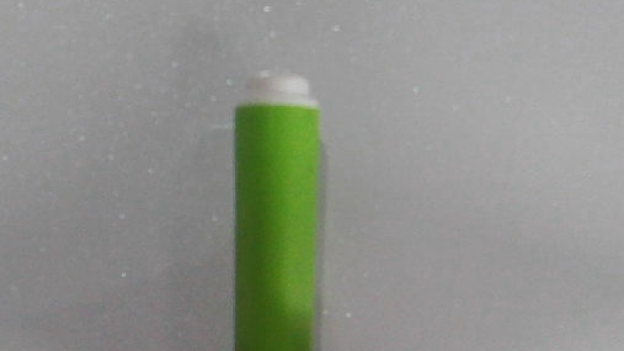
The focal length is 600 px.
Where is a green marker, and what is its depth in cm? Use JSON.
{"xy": [278, 120], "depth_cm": 9.4}
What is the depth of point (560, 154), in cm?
11.6
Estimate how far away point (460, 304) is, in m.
0.121
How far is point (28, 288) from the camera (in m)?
0.125
